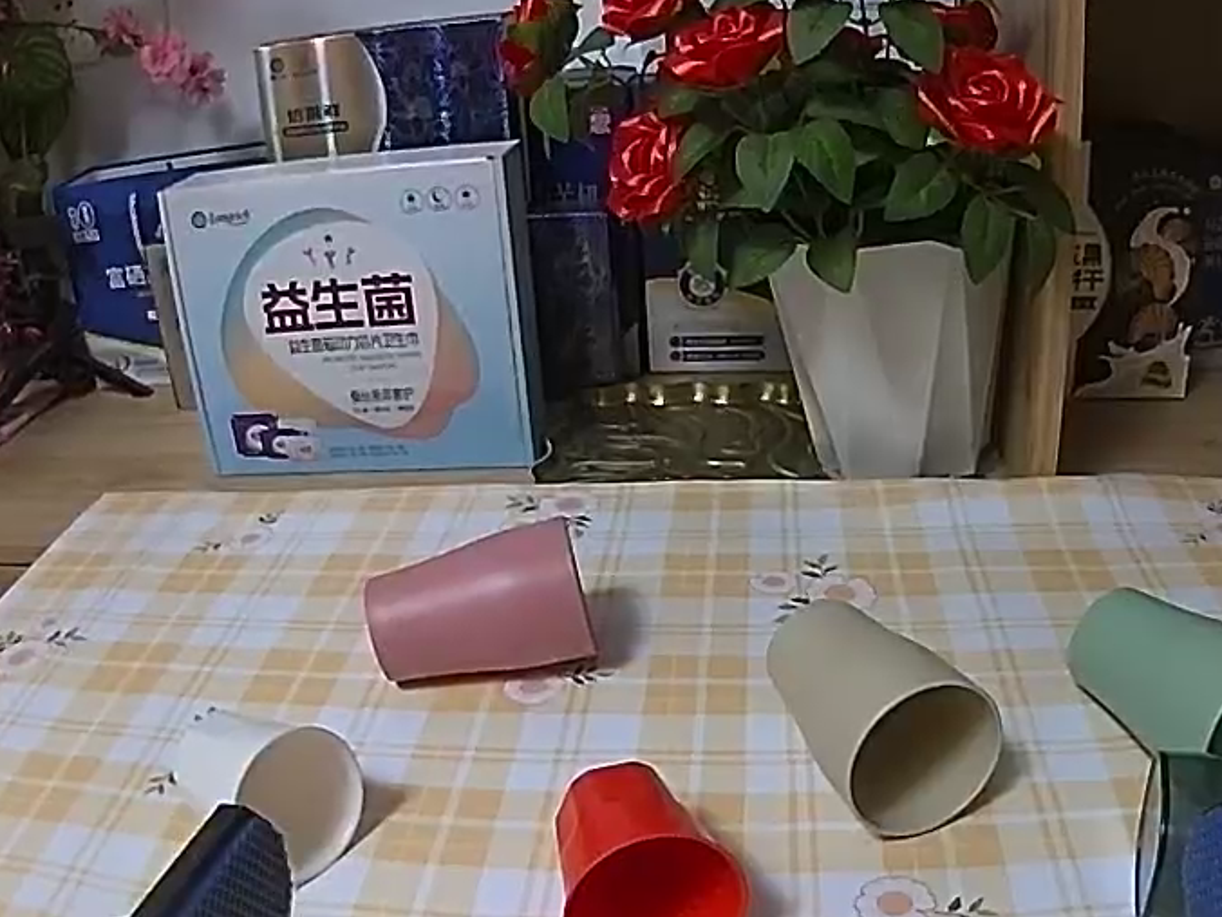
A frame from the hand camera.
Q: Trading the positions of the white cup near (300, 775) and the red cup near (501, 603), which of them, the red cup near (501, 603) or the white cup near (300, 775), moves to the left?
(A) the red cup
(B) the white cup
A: A
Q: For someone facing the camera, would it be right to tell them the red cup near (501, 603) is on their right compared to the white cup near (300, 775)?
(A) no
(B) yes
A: A
